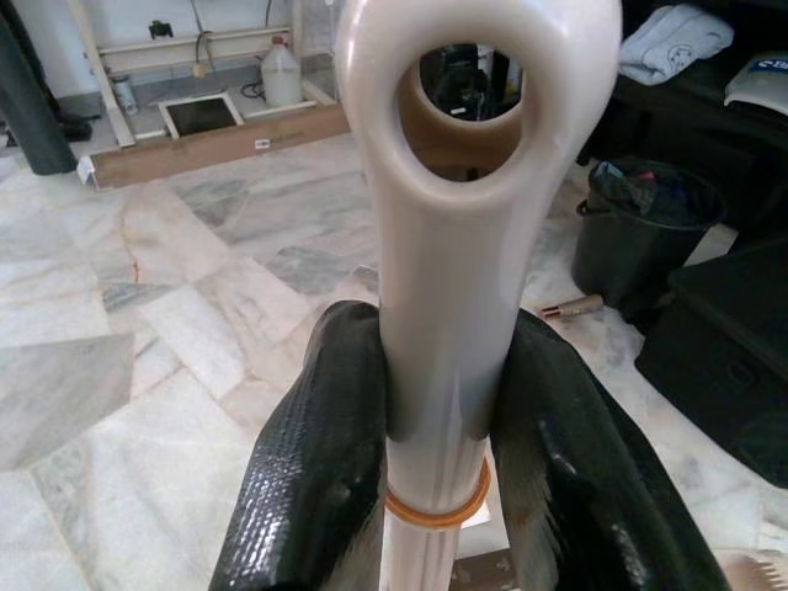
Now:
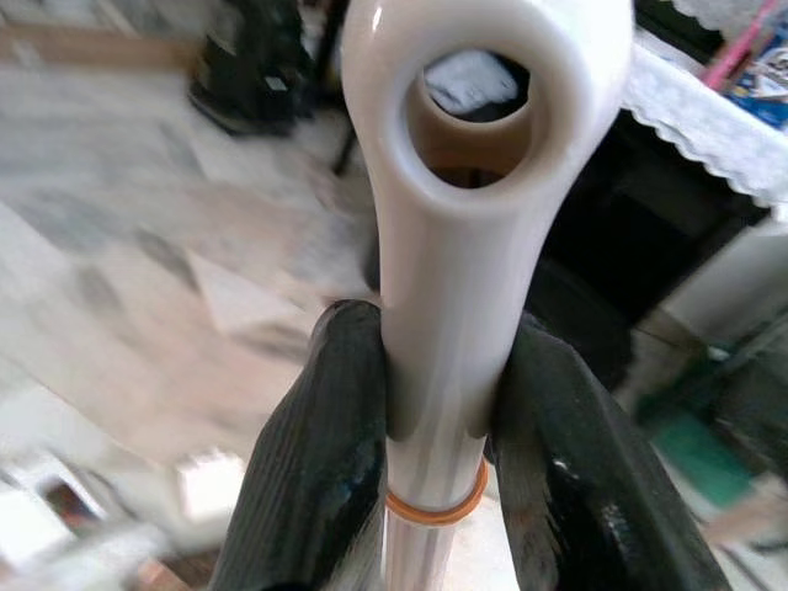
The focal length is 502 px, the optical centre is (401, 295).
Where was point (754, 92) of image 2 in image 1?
out of view
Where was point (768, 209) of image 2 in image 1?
out of view
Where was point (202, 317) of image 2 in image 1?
hidden
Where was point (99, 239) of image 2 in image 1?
[326, 280]
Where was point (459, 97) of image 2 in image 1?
[659, 65]
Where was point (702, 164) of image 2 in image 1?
out of view
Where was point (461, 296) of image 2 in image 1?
moved
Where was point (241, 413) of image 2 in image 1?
hidden
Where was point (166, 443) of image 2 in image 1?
hidden
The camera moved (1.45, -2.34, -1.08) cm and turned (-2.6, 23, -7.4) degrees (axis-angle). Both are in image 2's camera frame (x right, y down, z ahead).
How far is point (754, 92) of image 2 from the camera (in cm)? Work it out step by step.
Match in image 1: out of view, so can't triangulate
Depth ~ 106.5 cm
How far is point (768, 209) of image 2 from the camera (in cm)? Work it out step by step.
Match in image 1: out of view, so can't triangulate
Depth ~ 99.6 cm
